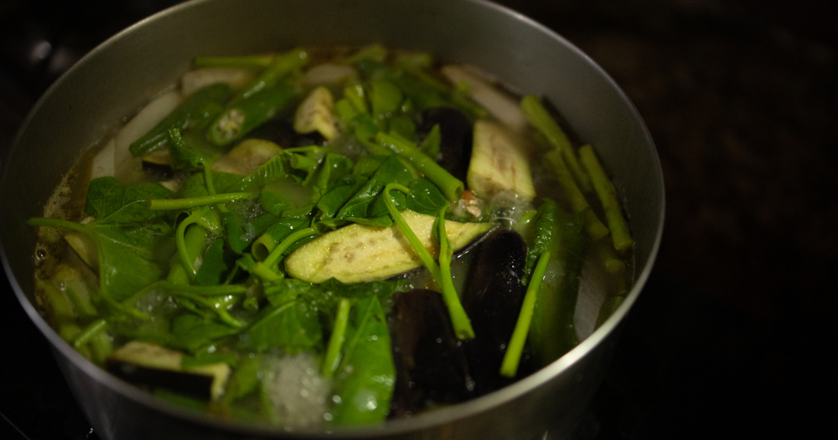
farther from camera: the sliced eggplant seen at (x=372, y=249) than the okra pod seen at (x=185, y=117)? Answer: No.
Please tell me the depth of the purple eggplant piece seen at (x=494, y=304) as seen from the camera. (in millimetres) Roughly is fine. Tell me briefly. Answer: Roughly 272 millimeters from the viewpoint.
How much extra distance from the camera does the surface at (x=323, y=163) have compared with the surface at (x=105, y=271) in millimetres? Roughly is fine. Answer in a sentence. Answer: That's about 52 millimeters.
